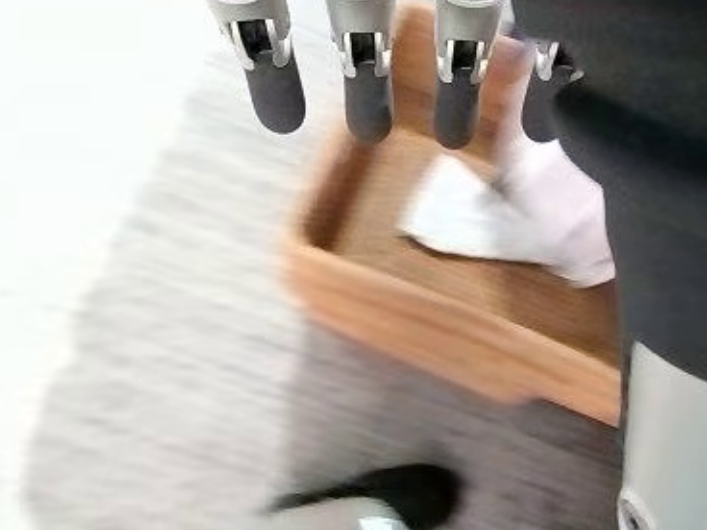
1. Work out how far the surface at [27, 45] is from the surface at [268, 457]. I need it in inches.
23.3 inches
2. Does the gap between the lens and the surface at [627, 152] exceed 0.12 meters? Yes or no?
No
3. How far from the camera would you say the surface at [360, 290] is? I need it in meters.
0.470 meters
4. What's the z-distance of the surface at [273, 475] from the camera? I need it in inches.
24.5 inches
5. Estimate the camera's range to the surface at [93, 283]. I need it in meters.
0.682 meters
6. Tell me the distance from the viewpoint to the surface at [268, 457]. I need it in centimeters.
62.7 centimeters
